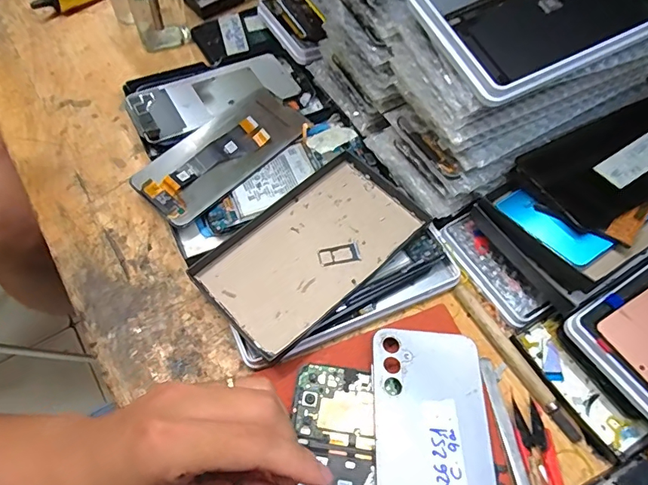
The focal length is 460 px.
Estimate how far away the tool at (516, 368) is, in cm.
33.5
